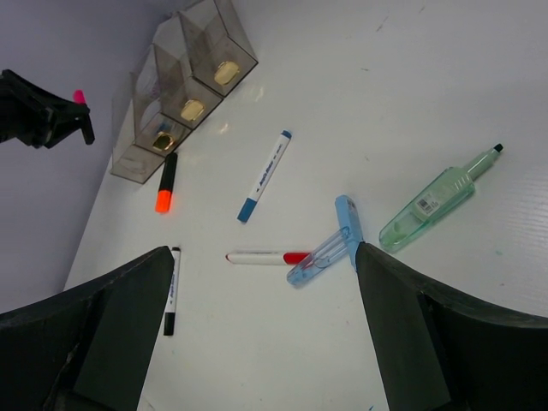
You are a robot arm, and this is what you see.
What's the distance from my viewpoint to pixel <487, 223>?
It's 24.5 cm away.
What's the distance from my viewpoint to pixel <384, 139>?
It's 32.2 cm away.
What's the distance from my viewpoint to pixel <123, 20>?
It's 78.4 cm away.
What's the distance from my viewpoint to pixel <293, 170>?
It's 38.9 cm away.
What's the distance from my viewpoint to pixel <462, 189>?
It's 25.3 cm away.
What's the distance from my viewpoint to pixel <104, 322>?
It's 9.0 cm away.
